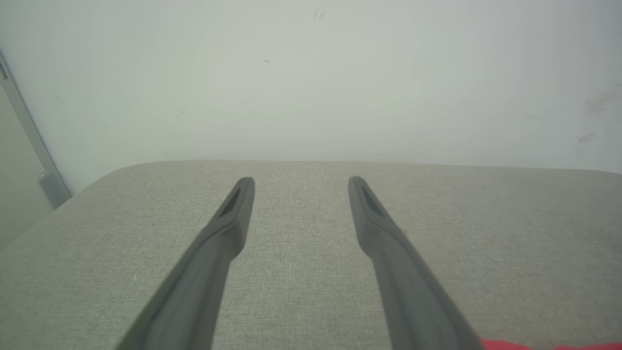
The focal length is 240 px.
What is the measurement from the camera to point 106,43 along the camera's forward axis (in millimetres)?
489

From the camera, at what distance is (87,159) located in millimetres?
630

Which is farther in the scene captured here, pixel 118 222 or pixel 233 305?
pixel 118 222

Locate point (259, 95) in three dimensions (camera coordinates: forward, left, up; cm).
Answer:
(54.3, 11.6, 16.5)

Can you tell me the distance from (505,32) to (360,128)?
360 mm

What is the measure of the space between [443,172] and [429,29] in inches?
11.79

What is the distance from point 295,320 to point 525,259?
0.25 meters

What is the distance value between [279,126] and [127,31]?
0.37 m

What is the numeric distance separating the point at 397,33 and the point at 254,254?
0.49 metres

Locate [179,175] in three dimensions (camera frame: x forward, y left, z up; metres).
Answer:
(0.392, 0.216, -0.014)

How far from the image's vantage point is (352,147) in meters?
0.61

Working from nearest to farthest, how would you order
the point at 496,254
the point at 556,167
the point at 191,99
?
the point at 496,254, the point at 191,99, the point at 556,167

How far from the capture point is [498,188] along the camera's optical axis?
0.37m

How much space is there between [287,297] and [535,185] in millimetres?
435

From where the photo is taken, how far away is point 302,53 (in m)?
0.50

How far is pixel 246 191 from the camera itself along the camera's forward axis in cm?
9.2

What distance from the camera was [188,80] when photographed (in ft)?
1.73

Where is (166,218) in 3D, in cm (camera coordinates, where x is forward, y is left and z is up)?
(29.2, 17.7, -6.3)

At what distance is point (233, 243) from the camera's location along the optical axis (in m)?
0.08

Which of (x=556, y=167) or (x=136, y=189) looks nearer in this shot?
(x=136, y=189)

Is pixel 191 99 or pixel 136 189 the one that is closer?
pixel 136 189

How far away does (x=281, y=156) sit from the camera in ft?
2.03

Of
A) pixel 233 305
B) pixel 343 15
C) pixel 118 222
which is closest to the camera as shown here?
pixel 233 305
